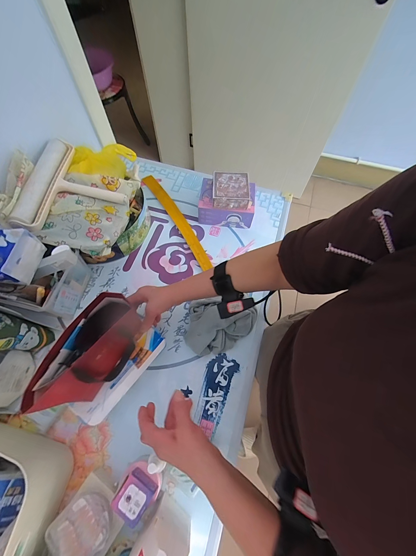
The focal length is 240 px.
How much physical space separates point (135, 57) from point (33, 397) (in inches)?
60.12

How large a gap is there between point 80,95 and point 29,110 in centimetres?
16.1

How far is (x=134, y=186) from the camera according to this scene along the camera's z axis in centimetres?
59.3

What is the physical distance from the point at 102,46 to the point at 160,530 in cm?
186.3

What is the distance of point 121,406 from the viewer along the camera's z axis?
0.471 meters

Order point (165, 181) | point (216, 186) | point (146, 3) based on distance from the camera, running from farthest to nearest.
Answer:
point (146, 3) → point (165, 181) → point (216, 186)

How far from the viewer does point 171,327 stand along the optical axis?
0.545m

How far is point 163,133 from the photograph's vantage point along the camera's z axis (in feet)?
4.712

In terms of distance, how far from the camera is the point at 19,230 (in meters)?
0.432

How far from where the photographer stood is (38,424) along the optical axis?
1.472 ft

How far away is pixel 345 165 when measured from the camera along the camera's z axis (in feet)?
4.402

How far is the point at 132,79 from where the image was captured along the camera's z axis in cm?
129.2

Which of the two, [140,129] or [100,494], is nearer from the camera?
[100,494]

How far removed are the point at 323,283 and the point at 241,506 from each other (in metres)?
0.276

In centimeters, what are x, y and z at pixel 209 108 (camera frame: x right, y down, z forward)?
(0.8, -79.8, 112.6)

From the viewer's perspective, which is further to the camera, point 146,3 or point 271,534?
point 146,3

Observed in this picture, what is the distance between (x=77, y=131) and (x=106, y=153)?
0.743ft

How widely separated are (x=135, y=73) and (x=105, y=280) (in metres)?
1.276

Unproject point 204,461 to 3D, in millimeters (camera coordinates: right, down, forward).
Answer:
(-4, 215, 281)

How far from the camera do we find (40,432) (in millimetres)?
446

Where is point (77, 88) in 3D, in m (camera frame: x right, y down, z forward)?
(-0.331, -0.478, 0.603)

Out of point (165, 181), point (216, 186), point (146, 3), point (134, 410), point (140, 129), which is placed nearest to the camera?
point (134, 410)

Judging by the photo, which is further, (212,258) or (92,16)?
(92,16)
